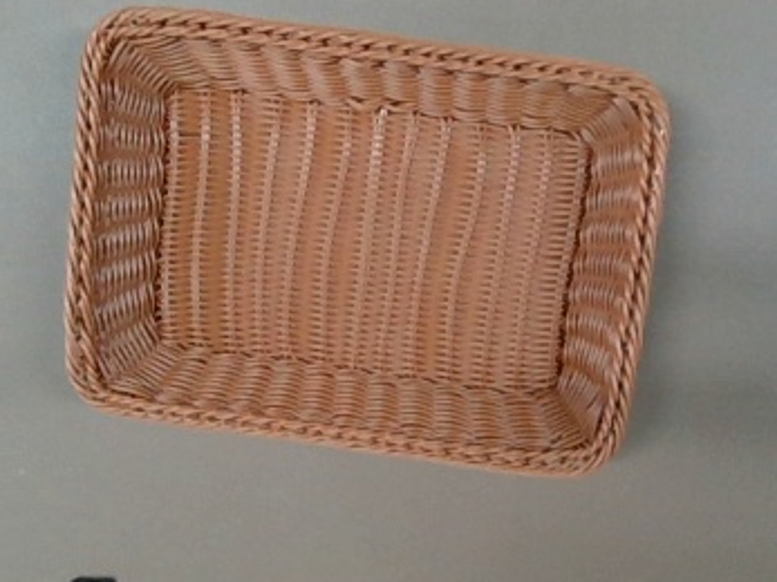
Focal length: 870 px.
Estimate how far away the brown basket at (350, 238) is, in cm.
51.6
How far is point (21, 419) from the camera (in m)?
0.601
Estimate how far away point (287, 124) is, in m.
0.561
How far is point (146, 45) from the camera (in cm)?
51.5
